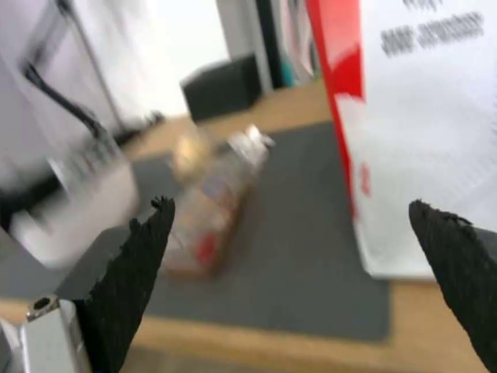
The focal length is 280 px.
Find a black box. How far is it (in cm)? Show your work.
Location: (222, 88)
Edge pixels: (186, 99), (259, 78)
Apparent span = sqrt((259 - 186)^2 + (99 - 78)^2) = 76 px
Actual span ≈ 22.2 cm
Distance from the camera = focal length * actual span / apparent span = 280 * 22.2 / 76 = 81.8 cm
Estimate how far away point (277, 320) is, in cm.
29.0
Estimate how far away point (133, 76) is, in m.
1.026
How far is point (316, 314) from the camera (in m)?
0.280
